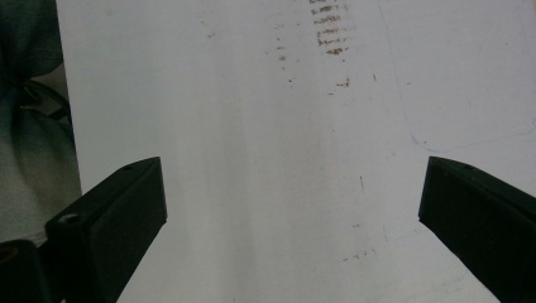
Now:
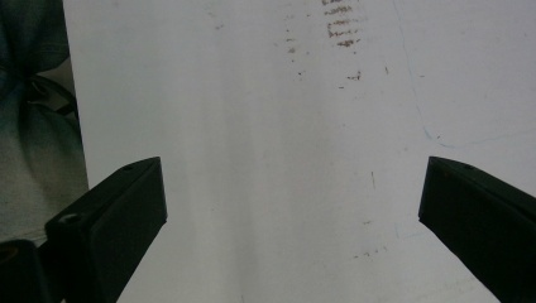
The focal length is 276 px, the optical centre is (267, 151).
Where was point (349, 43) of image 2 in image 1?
[338, 51]
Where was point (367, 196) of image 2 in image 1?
[356, 200]
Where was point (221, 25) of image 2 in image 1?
[214, 34]
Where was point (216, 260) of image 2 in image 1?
[208, 264]
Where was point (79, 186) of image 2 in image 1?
[72, 191]
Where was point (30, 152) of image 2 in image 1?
[23, 157]
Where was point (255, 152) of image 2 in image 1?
[247, 157]
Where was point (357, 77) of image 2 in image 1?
[345, 84]
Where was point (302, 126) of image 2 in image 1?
[293, 132]
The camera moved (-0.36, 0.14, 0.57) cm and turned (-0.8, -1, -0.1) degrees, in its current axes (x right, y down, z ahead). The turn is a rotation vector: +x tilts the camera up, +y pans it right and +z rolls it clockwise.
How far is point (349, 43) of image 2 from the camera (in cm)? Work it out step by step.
Same point in image 1: (338, 51)
Lens distortion: small
With the camera's turn undone = (338, 51) rotated by (0.8, 1, 0.1) degrees = (344, 46)
Disparity in x = 344 - 349 = -5 px, too small to triangulate
Estimated depth ≈ 26.1 cm
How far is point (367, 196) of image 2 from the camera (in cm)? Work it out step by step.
Same point in image 1: (356, 200)
Lens distortion: small
With the camera's turn undone = (356, 200) rotated by (0.8, 1, 0.1) degrees = (361, 196)
Disparity in x = 361 - 367 = -6 px, too small to triangulate
Estimated depth ≈ 25.0 cm
